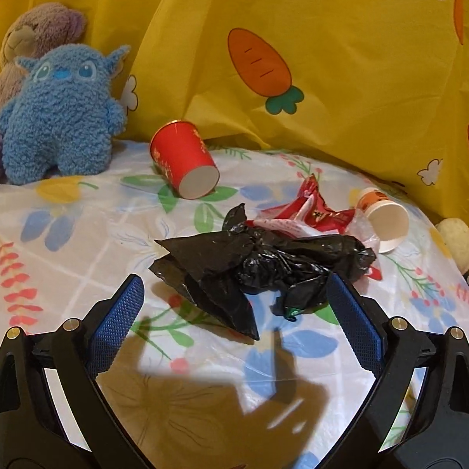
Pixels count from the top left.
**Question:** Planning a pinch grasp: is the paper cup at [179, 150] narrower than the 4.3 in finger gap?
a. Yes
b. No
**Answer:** a

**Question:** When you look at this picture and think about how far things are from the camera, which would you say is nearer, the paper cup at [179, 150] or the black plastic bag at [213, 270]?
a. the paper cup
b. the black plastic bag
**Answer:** b

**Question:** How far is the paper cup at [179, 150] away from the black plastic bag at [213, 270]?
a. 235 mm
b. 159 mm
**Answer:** b

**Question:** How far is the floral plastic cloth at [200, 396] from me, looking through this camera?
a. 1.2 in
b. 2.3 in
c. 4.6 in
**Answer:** c

